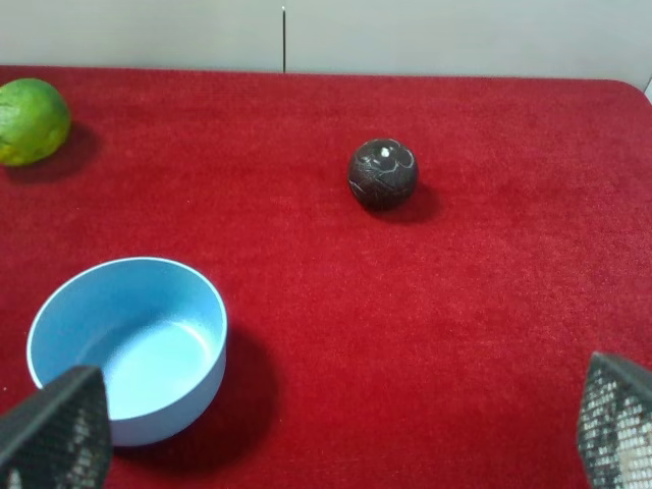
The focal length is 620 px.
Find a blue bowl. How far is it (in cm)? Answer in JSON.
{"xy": [144, 318], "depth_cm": 43.6}
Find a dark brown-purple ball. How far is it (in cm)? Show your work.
Location: (383, 172)
Edges: (383, 139), (383, 209)
Apparent span = 209 − 139 = 70 px
True span ≈ 5.7 cm
Depth = focal length × true span / apparent span = 620 × 5.7 / 70 = 50.5 cm
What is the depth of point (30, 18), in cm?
63.5
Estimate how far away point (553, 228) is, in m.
0.53
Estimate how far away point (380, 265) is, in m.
0.49
